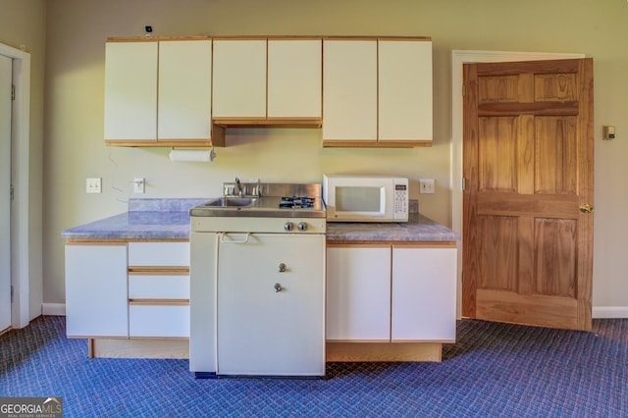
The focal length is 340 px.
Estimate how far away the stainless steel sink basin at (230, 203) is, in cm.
251.2
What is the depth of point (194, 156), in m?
2.414
